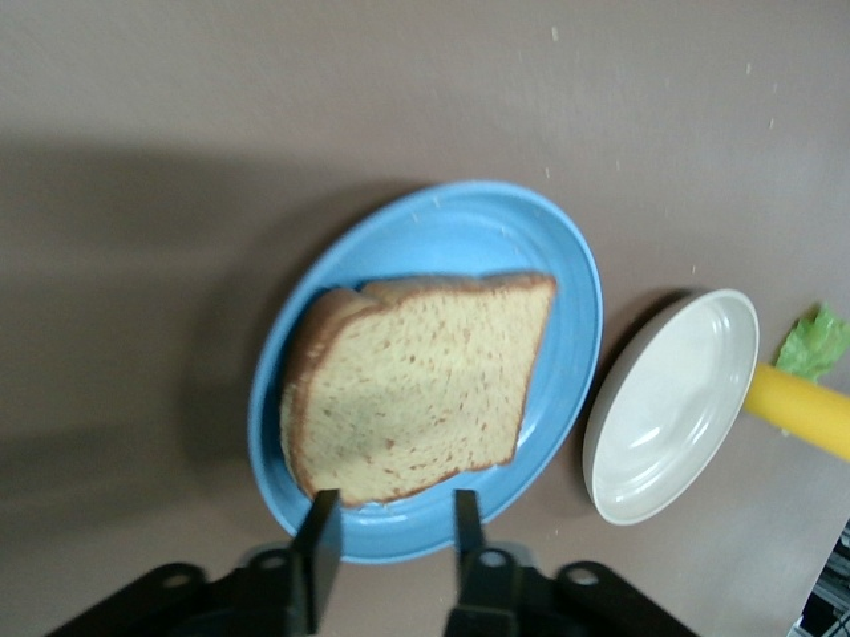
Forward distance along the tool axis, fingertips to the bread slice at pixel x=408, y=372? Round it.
The bread slice at pixel x=408, y=372 is 7 cm ahead.
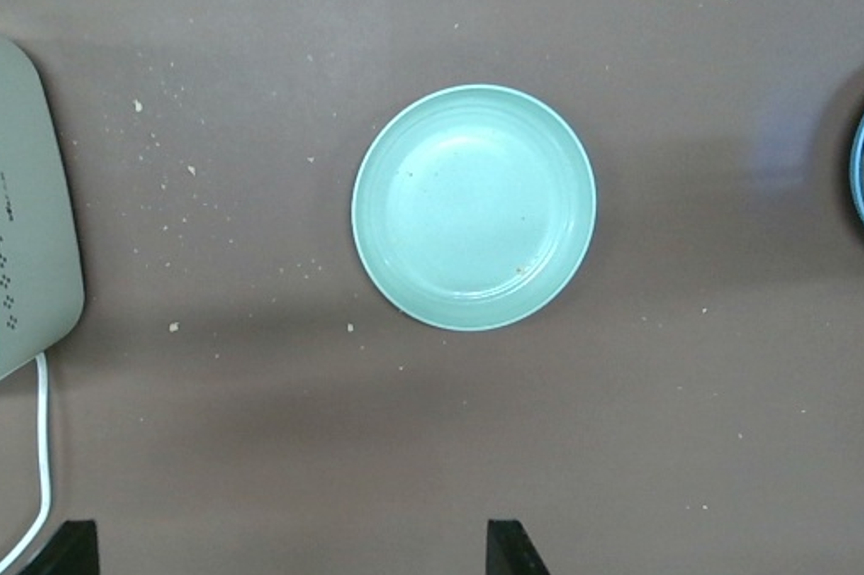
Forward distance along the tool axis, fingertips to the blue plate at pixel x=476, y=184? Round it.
The blue plate at pixel x=476, y=184 is 39 cm ahead.
